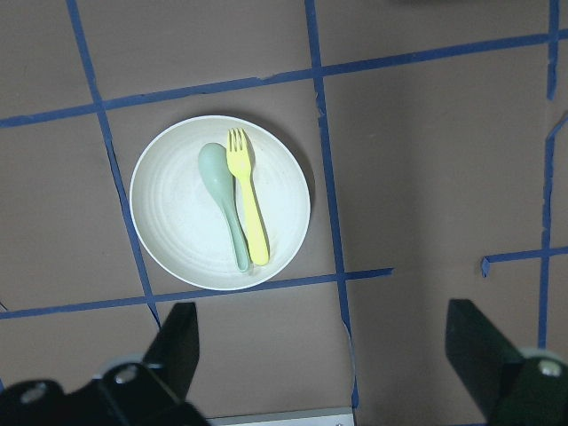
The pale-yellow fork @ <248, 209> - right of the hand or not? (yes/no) No
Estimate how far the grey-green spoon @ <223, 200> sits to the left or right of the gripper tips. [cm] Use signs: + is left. 9.4
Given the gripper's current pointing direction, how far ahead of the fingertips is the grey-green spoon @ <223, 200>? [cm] 30.4
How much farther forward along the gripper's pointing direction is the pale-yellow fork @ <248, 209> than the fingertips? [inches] 12.0
